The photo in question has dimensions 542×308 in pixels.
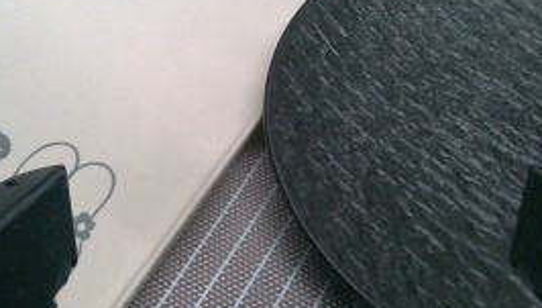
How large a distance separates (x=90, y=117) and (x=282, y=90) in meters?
0.097

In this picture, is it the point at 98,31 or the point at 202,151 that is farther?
the point at 98,31

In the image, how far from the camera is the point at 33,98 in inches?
8.66

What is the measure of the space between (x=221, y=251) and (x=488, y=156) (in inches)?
4.56

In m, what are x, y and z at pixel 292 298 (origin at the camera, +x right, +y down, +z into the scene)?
(0.008, 0.055, 0.171)

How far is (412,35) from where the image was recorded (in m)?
0.213

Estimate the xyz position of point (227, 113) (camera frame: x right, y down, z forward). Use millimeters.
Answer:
(-21, -20, 212)

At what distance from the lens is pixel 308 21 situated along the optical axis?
20.8 centimetres

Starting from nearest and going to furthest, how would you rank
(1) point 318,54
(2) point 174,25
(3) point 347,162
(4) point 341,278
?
(4) point 341,278 < (3) point 347,162 < (1) point 318,54 < (2) point 174,25

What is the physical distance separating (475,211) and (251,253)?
0.290ft

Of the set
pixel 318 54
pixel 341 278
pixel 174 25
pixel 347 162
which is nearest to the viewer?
pixel 341 278

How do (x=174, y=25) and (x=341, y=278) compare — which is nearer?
(x=341, y=278)

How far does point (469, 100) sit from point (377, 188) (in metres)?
0.062

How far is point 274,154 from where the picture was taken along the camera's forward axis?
0.566 feet

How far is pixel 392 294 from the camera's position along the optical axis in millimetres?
150

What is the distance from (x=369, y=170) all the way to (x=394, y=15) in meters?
0.085

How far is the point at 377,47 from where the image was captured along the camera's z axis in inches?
8.22

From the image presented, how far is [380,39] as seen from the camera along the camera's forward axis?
0.691ft

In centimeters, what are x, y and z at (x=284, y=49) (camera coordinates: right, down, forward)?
(0.6, -4.6, 19.8)

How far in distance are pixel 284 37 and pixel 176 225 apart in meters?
0.096

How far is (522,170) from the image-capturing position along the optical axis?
0.181 m

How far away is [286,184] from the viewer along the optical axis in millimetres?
167

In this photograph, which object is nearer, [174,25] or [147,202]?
[147,202]
